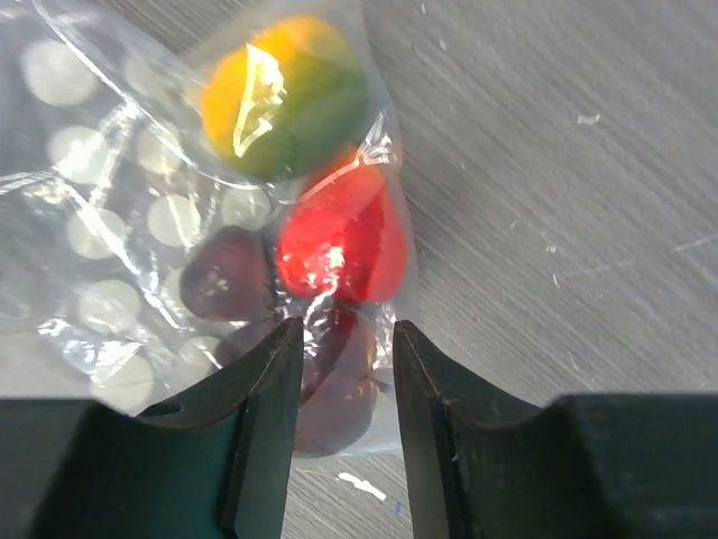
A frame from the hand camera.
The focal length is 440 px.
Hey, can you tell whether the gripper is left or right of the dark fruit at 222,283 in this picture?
right
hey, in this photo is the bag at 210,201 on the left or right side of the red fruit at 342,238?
left
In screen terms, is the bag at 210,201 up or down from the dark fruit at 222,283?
up
